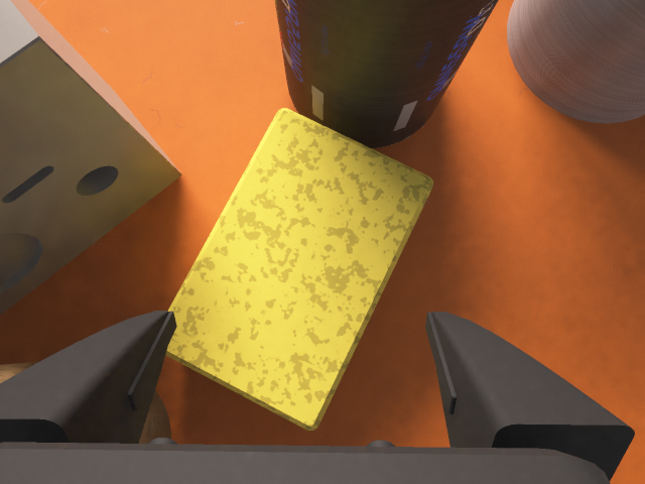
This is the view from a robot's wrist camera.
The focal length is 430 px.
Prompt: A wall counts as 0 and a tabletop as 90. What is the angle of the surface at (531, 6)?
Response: 0 deg.

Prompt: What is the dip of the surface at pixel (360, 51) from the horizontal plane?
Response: 90 deg.

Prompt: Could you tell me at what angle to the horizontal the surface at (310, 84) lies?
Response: 90 deg.

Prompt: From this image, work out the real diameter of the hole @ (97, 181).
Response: 0.016 meters.

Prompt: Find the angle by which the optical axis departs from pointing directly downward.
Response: 9 deg.

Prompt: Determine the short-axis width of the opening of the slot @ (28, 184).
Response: 0.005 meters.

